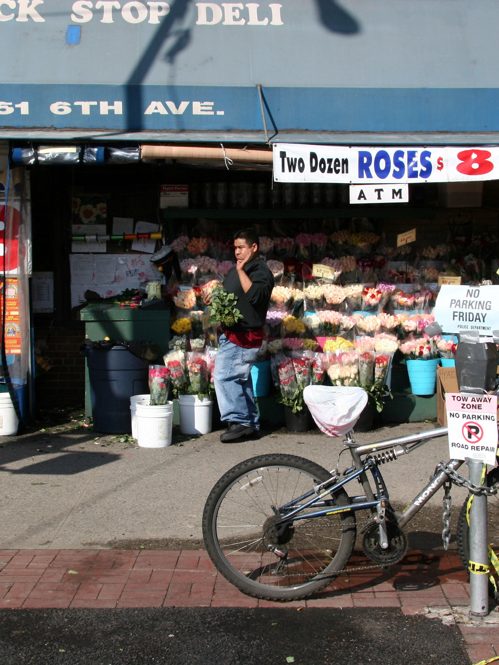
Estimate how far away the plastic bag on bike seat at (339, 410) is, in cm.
384.2
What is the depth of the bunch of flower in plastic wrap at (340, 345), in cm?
759.4
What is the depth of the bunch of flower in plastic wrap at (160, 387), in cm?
692.2
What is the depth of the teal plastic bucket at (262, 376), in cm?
744.5
